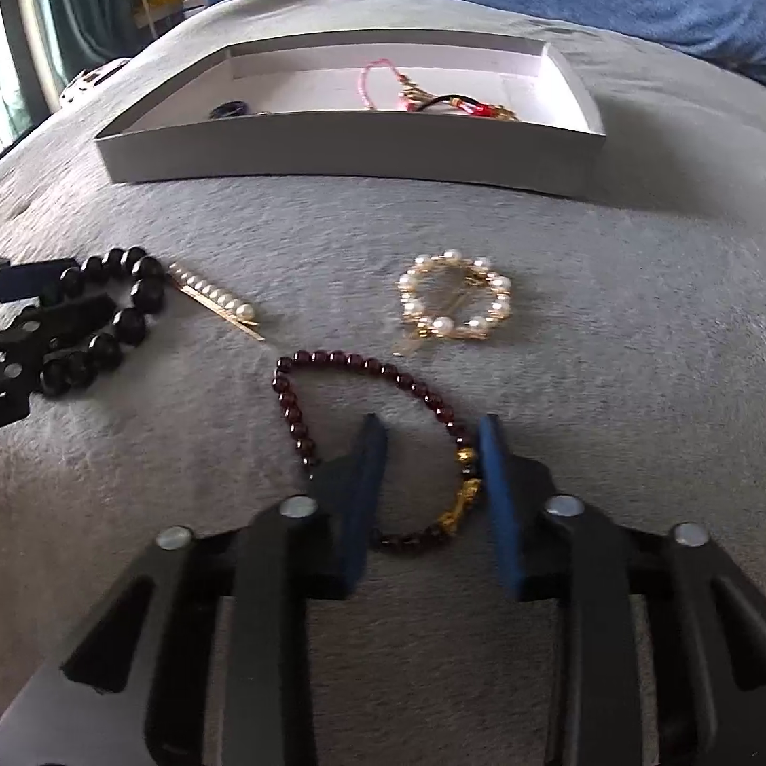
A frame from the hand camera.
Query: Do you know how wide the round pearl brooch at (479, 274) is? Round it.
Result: 0.04 m
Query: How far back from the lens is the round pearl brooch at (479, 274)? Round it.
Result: 0.16 m
